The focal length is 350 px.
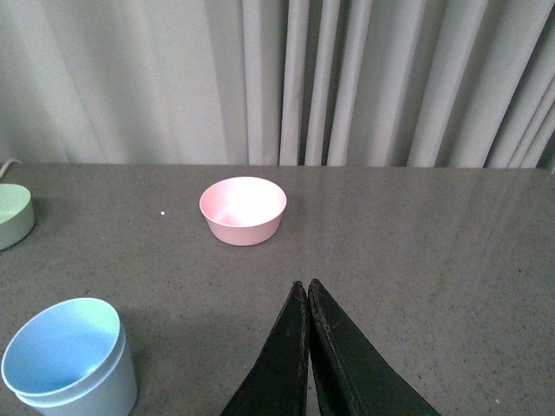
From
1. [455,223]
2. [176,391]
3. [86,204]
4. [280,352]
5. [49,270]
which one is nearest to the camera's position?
[280,352]

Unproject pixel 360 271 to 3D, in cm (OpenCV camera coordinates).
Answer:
(10.5, 7.6, 43.9)

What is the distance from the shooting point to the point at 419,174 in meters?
0.652

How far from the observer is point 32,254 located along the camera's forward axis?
0.462m

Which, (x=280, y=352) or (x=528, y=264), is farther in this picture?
(x=528, y=264)

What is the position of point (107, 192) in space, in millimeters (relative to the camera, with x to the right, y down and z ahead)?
(-294, -33, 591)

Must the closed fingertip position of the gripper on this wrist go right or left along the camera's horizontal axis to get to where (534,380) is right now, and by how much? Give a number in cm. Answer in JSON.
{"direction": "right", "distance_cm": 23.3}

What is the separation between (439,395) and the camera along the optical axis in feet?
1.014

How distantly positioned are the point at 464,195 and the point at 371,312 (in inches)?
12.97

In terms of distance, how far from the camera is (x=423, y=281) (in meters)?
0.425

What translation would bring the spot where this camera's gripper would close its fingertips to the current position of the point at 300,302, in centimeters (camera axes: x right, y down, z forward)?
(-0.2, 0.0, -1.4)

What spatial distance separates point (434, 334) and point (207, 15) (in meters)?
0.528

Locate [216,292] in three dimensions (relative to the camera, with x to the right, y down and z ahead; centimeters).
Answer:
(-7.3, 9.5, 40.9)

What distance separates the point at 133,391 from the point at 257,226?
8.83 inches

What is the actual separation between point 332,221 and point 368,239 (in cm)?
6.3

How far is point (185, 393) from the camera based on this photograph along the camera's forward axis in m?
0.309

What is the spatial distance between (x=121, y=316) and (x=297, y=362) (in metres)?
0.369

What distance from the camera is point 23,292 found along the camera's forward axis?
0.406 meters

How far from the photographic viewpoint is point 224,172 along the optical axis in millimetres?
651

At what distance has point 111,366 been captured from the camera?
25.2cm

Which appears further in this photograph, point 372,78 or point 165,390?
point 372,78

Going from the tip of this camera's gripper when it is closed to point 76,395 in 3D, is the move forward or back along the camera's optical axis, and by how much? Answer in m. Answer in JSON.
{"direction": "forward", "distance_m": 0.136}

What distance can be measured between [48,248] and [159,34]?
0.358 metres

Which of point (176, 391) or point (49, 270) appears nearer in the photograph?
point (176, 391)

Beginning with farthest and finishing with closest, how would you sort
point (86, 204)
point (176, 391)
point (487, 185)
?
1. point (487, 185)
2. point (86, 204)
3. point (176, 391)

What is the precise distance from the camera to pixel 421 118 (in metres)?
0.624

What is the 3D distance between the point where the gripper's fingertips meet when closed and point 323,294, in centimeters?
1.1
